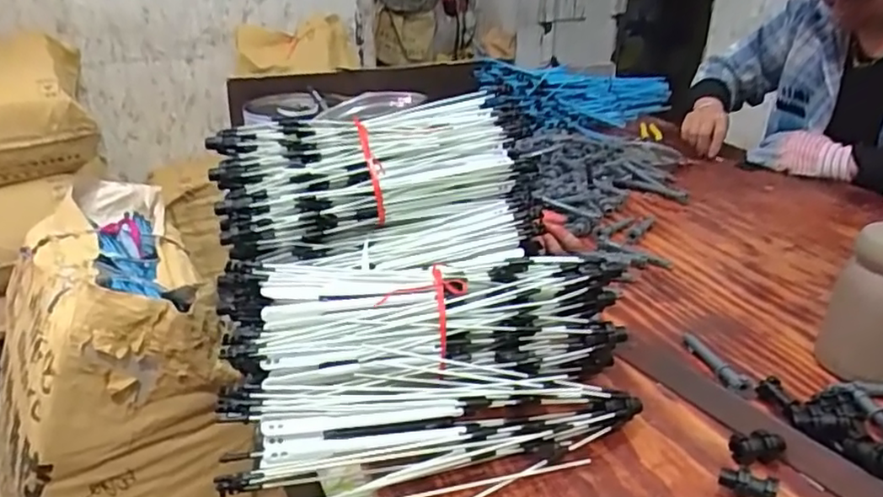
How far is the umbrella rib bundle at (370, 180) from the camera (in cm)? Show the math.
Opposite edges: (215, 209), (519, 167)
True size ≈ 31.7 cm
Size in pixels = √((519 − 215)² + (209 − 167)²) = 307 px
Focal length ≈ 640 px
Distance from the camera = focal length × true size / size in pixels = 640 × 31.7 / 307 = 66.1 cm
